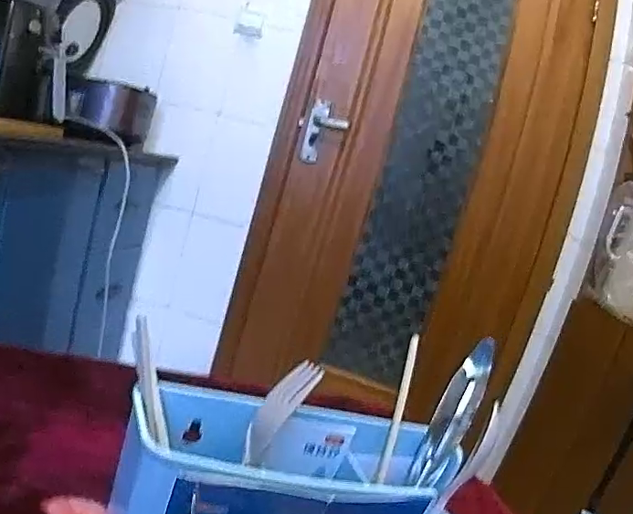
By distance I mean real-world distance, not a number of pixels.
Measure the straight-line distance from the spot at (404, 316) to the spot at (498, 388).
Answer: ~36.5 cm
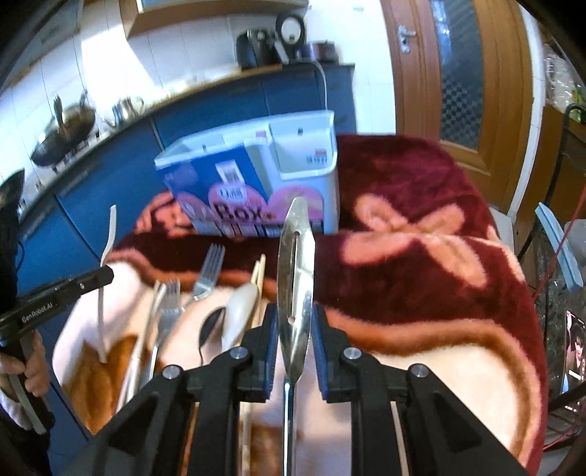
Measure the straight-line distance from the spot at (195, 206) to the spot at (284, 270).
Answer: ~15.6 cm
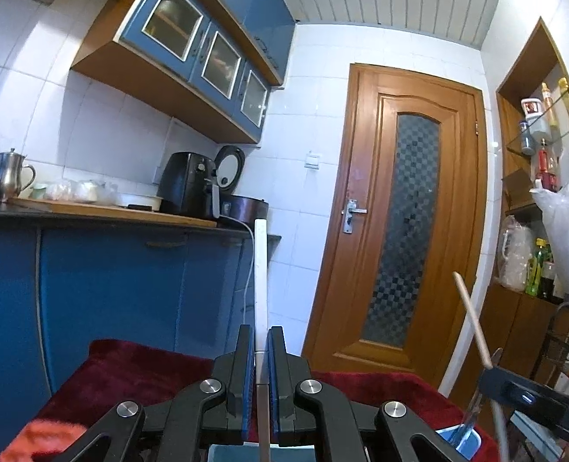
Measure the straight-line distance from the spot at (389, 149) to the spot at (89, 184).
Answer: ~140.6 cm
